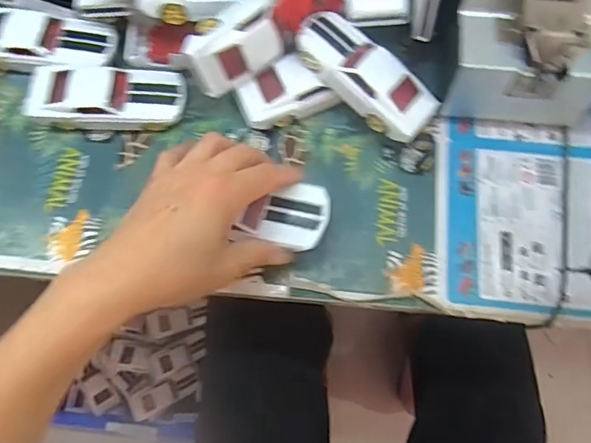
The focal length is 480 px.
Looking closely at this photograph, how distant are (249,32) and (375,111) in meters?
0.121

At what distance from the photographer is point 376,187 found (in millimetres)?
416

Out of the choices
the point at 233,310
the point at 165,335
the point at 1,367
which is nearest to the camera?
the point at 1,367

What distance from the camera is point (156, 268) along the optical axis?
290 mm

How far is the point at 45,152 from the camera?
0.440 metres

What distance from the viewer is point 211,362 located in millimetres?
562

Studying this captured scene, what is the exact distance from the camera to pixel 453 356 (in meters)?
0.540

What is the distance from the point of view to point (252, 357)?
0.574 metres

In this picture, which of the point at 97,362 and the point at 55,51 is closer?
the point at 55,51

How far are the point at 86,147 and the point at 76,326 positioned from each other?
21.8 centimetres

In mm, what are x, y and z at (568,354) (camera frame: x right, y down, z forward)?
(612, 296, 1069)

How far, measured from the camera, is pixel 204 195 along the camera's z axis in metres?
0.303

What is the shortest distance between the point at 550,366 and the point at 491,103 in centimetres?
88.7

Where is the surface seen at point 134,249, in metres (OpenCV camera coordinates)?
(-0.094, 0.016, 0.290)

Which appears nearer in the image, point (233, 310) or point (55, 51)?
point (55, 51)

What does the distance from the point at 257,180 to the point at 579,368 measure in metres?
1.046

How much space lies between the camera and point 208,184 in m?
0.309

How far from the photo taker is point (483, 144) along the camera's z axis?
1.401ft

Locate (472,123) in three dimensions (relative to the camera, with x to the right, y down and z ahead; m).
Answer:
(0.165, -0.092, 0.434)

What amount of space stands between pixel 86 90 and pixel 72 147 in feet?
0.187

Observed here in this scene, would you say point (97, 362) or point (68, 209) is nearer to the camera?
point (68, 209)

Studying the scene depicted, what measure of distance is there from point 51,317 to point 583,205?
409 mm

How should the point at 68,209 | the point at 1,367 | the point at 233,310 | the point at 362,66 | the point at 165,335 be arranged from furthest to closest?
the point at 165,335 > the point at 233,310 > the point at 68,209 > the point at 362,66 > the point at 1,367
